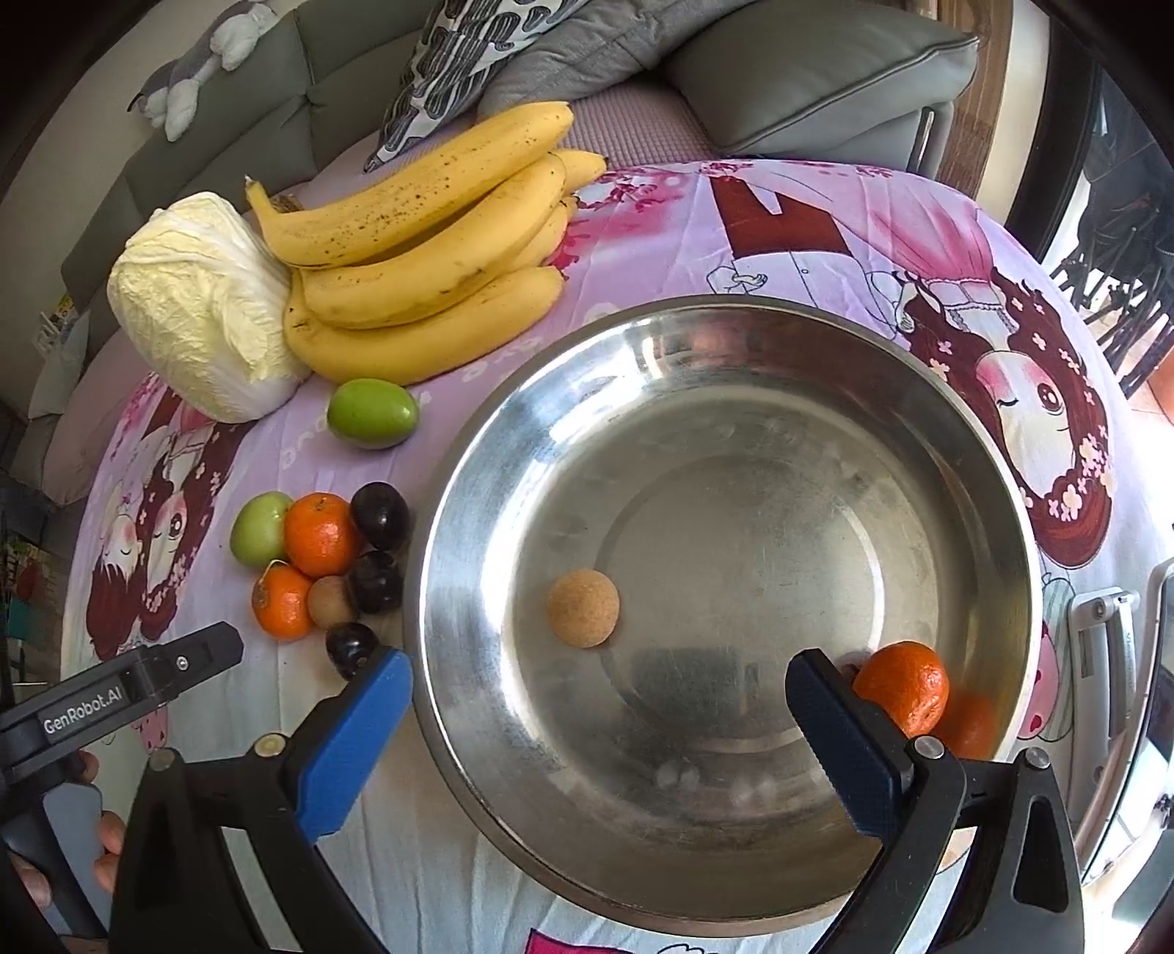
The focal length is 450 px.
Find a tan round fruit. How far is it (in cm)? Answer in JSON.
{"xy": [584, 607], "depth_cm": 14.7}
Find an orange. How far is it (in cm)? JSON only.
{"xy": [905, 683], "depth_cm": 11.1}
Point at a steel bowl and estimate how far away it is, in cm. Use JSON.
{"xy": [734, 353], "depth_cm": 18.1}
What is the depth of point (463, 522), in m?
0.165
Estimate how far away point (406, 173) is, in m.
0.161
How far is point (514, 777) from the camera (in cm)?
13.5
